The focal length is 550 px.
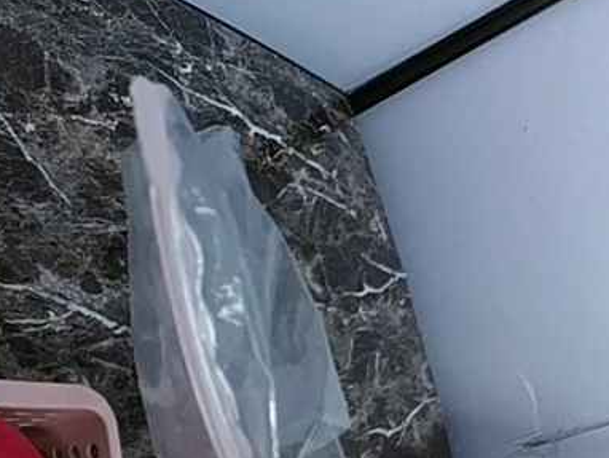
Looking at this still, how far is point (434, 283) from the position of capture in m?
0.808

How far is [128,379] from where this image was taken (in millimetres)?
333

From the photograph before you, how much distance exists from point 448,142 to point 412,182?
8.6 cm

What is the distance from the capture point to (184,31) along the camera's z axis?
54.4cm

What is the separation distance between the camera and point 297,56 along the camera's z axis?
76.0 centimetres

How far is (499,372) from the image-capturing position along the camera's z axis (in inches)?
28.69

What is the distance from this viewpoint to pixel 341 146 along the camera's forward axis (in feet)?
2.463

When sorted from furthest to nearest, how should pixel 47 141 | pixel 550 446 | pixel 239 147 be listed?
pixel 550 446
pixel 239 147
pixel 47 141

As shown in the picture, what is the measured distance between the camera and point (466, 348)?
30.06 inches

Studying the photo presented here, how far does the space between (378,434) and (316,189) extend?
0.287 meters

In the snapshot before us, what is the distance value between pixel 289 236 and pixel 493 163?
1.273 ft

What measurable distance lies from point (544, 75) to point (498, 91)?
3.05 inches

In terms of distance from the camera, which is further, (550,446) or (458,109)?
(458,109)

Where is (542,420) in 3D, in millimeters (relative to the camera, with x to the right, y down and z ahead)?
(334, 264, 682)

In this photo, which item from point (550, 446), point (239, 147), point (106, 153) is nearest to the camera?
point (106, 153)

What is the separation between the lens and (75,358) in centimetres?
30.7

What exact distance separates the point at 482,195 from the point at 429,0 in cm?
29.1

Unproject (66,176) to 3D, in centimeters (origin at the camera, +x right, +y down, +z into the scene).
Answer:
(-16.4, -3.6, 35.2)

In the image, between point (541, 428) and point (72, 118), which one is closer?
point (72, 118)

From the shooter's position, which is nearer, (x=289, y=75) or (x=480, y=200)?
(x=289, y=75)

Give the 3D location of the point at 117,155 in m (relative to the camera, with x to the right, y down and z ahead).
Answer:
(-0.143, -0.056, 0.400)

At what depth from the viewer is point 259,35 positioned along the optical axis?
0.698 metres

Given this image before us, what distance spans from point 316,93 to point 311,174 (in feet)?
0.541
